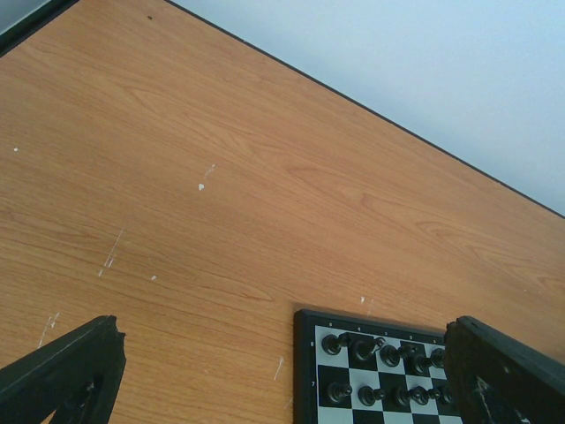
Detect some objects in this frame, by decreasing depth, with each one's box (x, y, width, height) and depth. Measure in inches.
black chess piece: [412, 348, 32, 27]; 12.9 in
black chess piece: [439, 386, 16, 19]; 12.7 in
black chess piece: [380, 344, 35, 23]; 12.5 in
black chess piece: [395, 386, 41, 20]; 12.2 in
black chess piece: [353, 337, 33, 24]; 12.1 in
black chess piece: [321, 332, 29, 23]; 11.8 in
black chess piece: [358, 385, 28, 21]; 11.4 in
black and white chessboard: [294, 310, 169, 114]; 11.3 in
black chess piece: [328, 382, 24, 22]; 11.0 in

